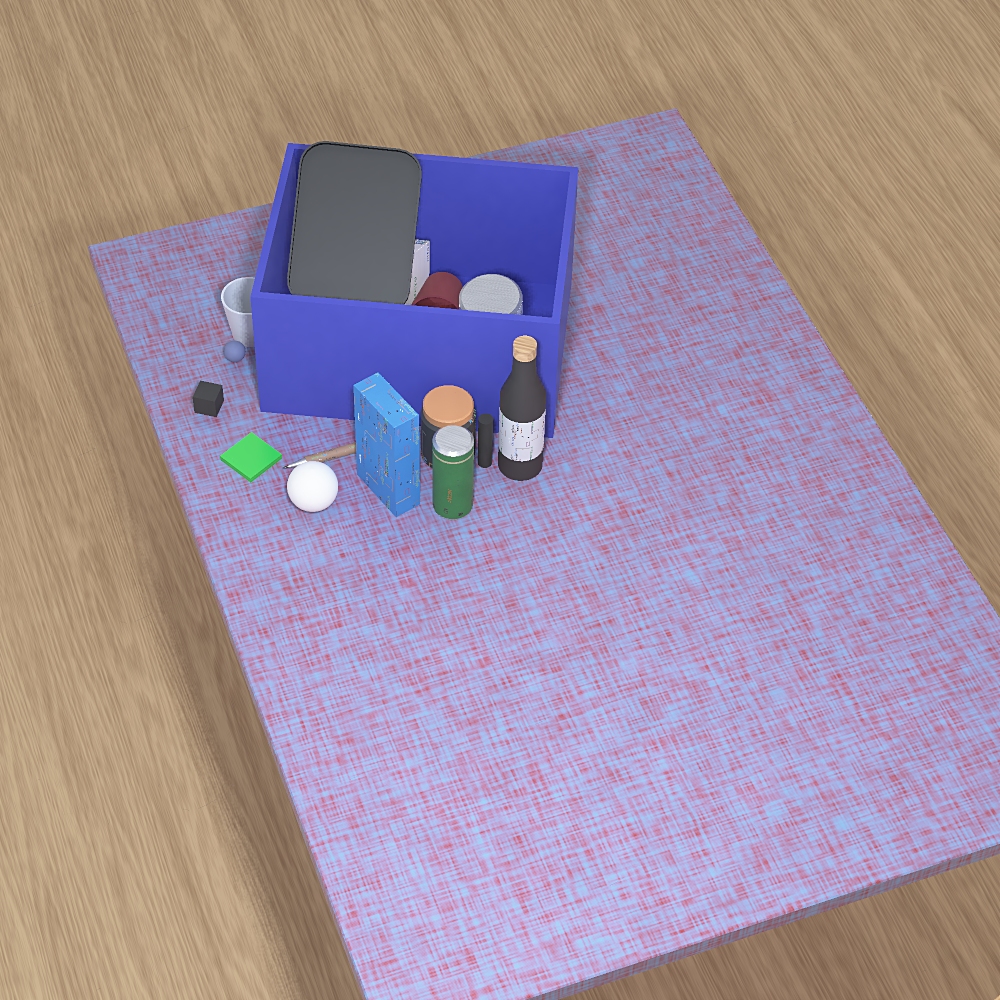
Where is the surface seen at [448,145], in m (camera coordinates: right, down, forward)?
(-0.099, -0.678, 4.432)

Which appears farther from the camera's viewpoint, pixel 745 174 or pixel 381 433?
pixel 745 174

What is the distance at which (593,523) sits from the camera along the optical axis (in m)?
3.036

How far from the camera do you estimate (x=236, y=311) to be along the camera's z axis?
10.614 feet

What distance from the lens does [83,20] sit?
15.262 ft

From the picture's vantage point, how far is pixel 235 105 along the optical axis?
14.746 feet

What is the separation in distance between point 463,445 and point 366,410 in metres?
0.132

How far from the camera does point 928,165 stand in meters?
4.423

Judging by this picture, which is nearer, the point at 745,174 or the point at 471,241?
the point at 471,241

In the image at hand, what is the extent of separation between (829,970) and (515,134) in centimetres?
184.3

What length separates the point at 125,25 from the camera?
4.644 meters

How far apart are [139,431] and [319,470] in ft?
3.363

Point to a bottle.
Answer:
[522,415]

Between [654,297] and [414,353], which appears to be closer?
[414,353]

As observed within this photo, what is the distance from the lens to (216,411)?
10.292 feet

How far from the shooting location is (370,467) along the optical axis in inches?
119.24

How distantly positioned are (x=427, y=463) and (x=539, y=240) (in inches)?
15.27

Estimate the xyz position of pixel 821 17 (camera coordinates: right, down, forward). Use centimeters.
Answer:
(65.3, -98.0, 470.4)

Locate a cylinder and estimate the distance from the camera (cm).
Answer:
(485, 440), 305.2 cm
